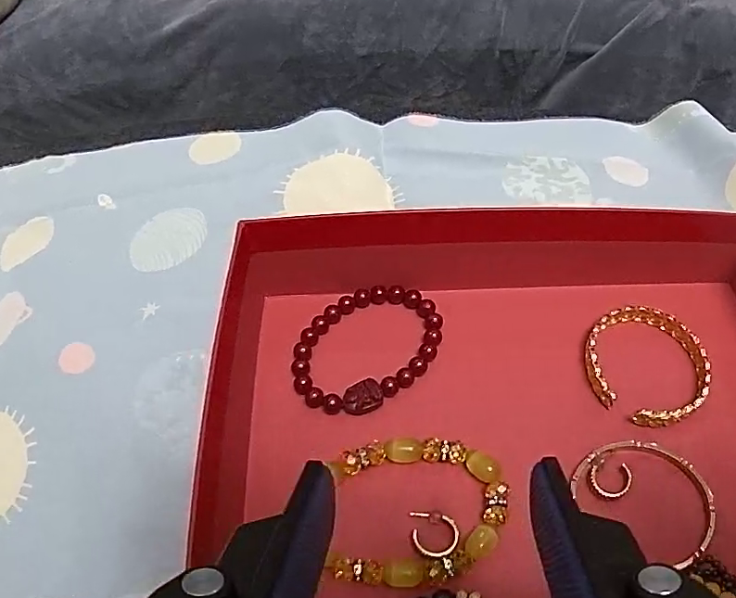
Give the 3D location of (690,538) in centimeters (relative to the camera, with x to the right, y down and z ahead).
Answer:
(12.1, 9.1, 17.8)

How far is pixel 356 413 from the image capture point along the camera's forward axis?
222 mm

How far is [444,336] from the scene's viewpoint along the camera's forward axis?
24.4 centimetres

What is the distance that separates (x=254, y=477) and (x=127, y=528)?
5.7 cm

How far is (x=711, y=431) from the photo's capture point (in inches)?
8.04

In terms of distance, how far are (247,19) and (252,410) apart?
620 mm

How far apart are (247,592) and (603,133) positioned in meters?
0.341

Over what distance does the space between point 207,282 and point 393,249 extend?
0.096m

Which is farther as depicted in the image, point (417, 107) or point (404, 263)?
point (417, 107)

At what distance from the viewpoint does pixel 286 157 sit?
12.89 inches

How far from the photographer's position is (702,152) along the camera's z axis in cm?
30.7

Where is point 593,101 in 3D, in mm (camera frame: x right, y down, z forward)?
(316, -287, 737)

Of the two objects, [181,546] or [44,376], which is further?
[44,376]

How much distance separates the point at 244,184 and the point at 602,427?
0.229 meters

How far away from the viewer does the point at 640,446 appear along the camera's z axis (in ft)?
0.663

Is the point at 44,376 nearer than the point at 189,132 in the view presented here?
Yes

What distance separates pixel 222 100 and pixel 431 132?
1.651 ft

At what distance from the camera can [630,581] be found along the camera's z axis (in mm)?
70

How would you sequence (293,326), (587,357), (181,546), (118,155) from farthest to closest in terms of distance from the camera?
(118,155) → (293,326) → (587,357) → (181,546)

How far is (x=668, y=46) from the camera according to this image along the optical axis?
2.210ft

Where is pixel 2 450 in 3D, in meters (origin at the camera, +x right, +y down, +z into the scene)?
(-0.173, 0.067, 0.220)

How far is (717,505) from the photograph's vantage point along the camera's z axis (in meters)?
0.185

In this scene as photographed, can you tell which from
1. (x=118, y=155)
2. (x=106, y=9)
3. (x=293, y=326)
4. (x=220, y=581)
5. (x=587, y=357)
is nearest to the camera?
(x=220, y=581)
